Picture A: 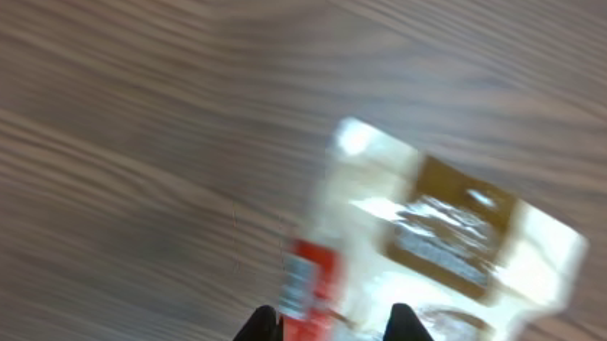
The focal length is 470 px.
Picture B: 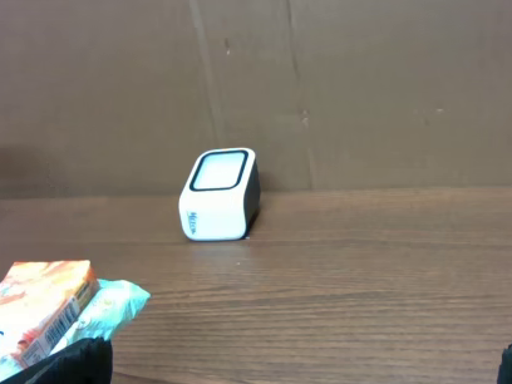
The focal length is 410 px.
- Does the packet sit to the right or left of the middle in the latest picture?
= left
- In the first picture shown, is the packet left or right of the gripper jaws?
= right
